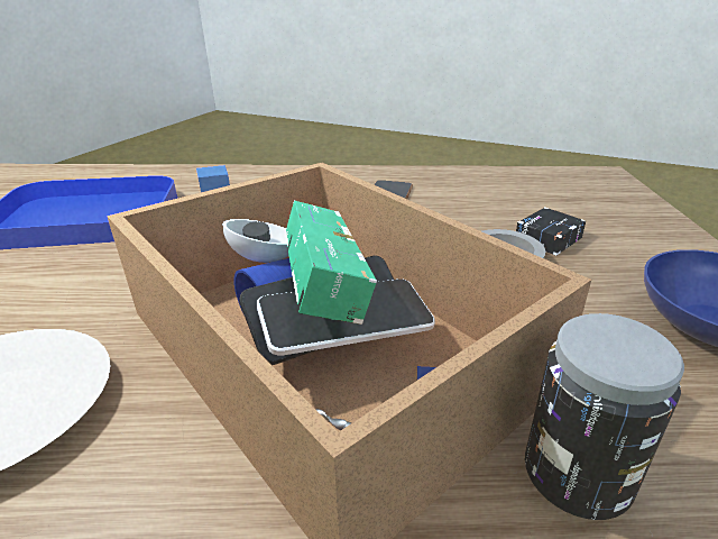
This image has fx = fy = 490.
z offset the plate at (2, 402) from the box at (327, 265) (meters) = 0.083
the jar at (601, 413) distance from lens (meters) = 0.283
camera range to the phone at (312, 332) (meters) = 0.421
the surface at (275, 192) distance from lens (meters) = 0.602
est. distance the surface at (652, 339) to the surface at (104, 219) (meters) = 0.757
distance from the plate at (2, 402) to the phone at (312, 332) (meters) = 0.279
